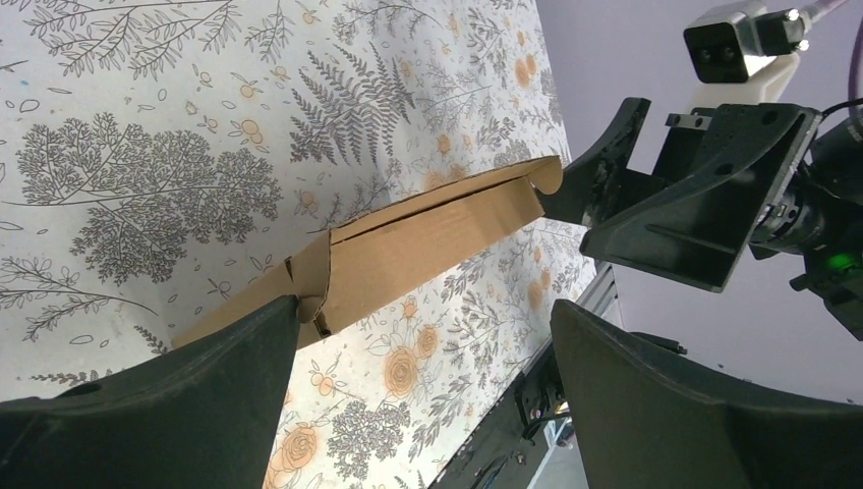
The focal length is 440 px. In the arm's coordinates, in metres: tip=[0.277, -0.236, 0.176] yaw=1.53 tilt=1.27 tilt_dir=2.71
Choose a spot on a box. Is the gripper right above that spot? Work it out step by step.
Box: at (379, 255)
Where the gripper would land: (375, 307)
Gap right in the image ≈ 0.000 m
Gap up in the image ≈ 0.020 m
Image right, in the arm's axes = (cos(yaw), sin(yaw)) = (cos(1.53), sin(1.53)) = (0.041, 0.999)
Image up, in the arm's axes = (-sin(yaw), cos(yaw)) = (-0.999, 0.041)
Move = gap right * image right + gap up * image up = 0.000 * (0.041, 0.999) + 0.020 * (-0.999, 0.041) = (-0.020, 0.001) m
Goal = tip + move = (0.277, -0.236) + (-0.020, 0.001) = (0.257, -0.235) m
Distance to move = sqrt((-0.020)^2 + 0.001^2) = 0.02002 m
Lined up (within 0.02 m)? 0.02002 >= 0.02, so no
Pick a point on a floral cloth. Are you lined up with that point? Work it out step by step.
Floral cloth: at (220, 122)
Where the gripper would land: (375, 307)
Gap right in the image ≈ -0.006 m
Gap up in the image ≈ 0.120 m
Image right, in the arm's axes = (cos(yaw), sin(yaw)) = (cos(1.53), sin(1.53)) = (0.041, 0.999)
Image up, in the arm's axes = (-sin(yaw), cos(yaw)) = (-0.999, 0.041)
Move = gap right * image right + gap up * image up = -0.006 * (0.041, 0.999) + 0.120 * (-0.999, 0.041) = (-0.120, -0.001) m
Goal = tip + move = (0.277, -0.236) + (-0.120, -0.001) = (0.157, -0.237) m
Distance to move = sqrt((-0.120)^2 + (-0.001)^2) = 0.120 m
Lined up (within 0.02 m)? 0.120 >= 0.02, so no
